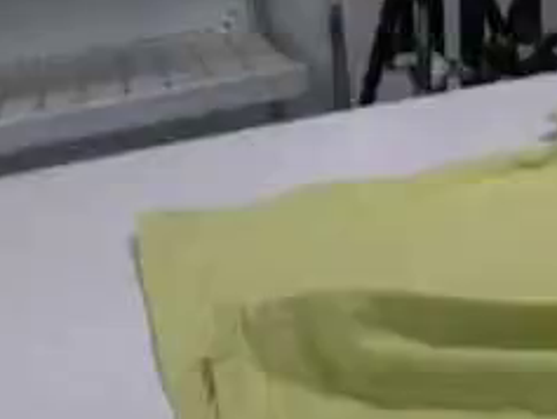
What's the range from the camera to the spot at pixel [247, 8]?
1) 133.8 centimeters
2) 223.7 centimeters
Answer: 1)
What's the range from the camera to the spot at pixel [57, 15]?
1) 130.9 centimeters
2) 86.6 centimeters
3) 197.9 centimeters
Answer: 1)
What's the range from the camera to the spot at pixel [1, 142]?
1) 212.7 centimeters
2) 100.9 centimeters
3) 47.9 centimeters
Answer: 2)
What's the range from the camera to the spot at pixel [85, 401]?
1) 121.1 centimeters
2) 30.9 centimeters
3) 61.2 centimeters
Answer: 2)
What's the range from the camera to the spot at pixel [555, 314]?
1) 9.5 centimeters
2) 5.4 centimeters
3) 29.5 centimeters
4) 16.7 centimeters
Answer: 3)
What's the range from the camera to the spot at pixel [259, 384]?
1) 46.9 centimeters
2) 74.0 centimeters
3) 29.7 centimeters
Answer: 3)
